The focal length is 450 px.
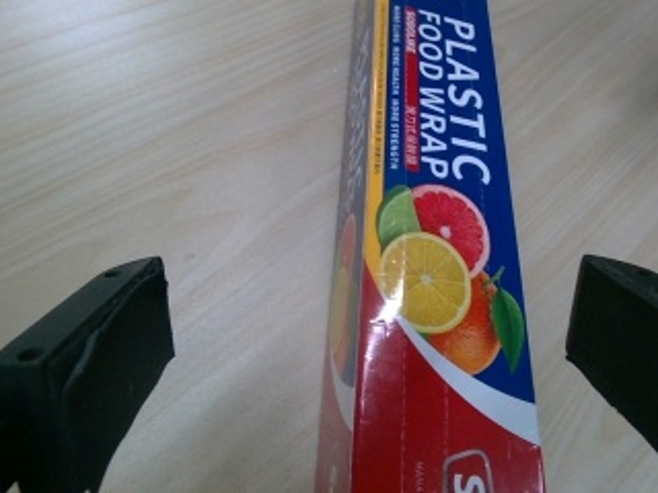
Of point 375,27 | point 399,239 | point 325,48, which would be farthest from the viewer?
point 325,48

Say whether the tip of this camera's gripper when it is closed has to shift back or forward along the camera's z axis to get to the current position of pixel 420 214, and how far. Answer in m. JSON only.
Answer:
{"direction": "forward", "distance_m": 0.024}

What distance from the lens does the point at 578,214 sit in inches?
8.79

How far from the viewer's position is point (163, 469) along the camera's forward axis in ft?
0.47

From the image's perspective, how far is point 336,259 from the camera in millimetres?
184

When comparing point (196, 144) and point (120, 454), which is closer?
point (120, 454)

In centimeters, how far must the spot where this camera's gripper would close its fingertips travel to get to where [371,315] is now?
1.4

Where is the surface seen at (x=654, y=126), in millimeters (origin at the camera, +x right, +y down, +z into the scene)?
(193, -71, 264)

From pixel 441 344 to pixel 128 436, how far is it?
0.349 ft

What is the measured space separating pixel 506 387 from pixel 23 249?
0.568 feet

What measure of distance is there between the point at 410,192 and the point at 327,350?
6.6 cm

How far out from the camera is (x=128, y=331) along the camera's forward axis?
0.08 meters

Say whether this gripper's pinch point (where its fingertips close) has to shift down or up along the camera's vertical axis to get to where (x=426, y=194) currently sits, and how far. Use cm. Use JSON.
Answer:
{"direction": "up", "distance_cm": 2.4}

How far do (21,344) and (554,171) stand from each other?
24.1 centimetres

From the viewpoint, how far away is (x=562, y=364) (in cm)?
18.6

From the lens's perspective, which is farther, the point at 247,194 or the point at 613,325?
the point at 247,194

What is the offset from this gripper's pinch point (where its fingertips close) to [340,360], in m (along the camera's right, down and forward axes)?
(-0.005, 0.028, 0.024)

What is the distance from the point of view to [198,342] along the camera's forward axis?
16.4 cm

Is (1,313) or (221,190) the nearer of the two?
(1,313)

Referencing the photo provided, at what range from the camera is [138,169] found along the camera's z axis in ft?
0.62

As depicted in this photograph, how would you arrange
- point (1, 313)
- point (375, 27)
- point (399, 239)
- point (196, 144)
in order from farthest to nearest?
point (196, 144), point (375, 27), point (1, 313), point (399, 239)

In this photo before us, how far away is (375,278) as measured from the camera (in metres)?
0.13

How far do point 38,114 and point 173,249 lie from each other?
8.9 centimetres

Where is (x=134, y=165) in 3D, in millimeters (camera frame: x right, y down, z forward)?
(-83, -35, 190)

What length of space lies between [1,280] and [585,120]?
11.60 inches

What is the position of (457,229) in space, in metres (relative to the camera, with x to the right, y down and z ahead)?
(0.040, -0.005, 0.139)

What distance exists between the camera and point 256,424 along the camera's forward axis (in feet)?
0.51
